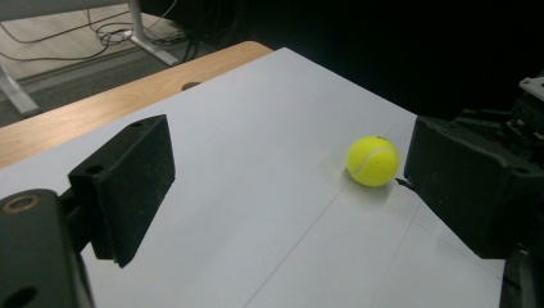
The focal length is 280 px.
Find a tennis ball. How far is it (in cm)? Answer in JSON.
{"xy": [372, 154], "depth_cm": 34.3}
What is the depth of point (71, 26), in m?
1.878
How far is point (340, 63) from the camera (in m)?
1.294
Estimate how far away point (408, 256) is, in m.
0.318
